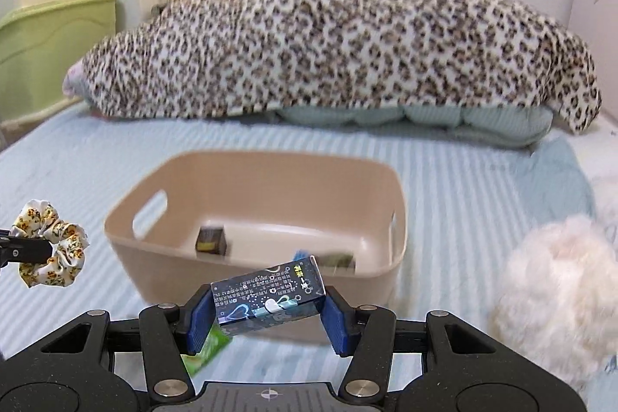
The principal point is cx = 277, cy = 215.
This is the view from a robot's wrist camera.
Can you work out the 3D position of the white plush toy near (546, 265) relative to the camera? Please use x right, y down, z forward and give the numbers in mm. (249, 43, 211)
